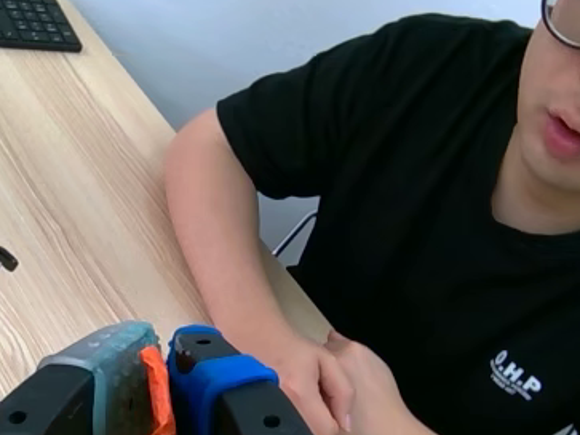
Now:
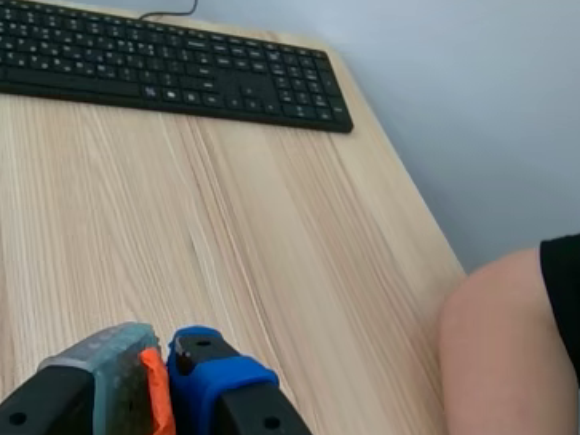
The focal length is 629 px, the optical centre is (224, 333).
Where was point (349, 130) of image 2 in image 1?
[79, 49]
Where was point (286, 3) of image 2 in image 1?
out of view
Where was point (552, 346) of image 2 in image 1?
[230, 166]
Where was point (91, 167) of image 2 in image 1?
out of view
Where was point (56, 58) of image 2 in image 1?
out of view
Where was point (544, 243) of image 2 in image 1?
[219, 103]
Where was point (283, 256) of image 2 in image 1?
[37, 140]
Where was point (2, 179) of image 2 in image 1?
out of view
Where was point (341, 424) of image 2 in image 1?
[97, 242]
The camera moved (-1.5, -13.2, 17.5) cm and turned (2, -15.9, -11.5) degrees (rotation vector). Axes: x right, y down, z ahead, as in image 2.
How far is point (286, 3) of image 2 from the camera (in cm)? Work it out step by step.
Same point in image 1: out of view, so can't triangulate
Depth by eye ≈ 70.6 cm
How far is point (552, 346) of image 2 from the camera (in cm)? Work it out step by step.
Same point in image 1: (230, 166)
Lens distortion: small
Corrected for the turn = (230, 166) rotated by (-2, 15.9, 11.5) degrees = (441, 204)
Shift in y = 204 − 346 = -142 px
Pixels from centre = 204 − 333 = -129 px
Depth = (focal length × move down − pixels from centre × move ahead) / shift = (629 × (-13.2) − (-129) × 17.5) / (-142) = (-8302.8 − (-2257.5)) / (-142) = -6045.3 / (-142) = 42.6 cm
